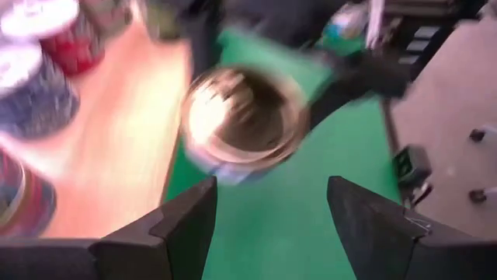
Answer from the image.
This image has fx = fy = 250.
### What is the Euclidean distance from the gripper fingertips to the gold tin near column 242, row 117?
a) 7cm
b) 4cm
a

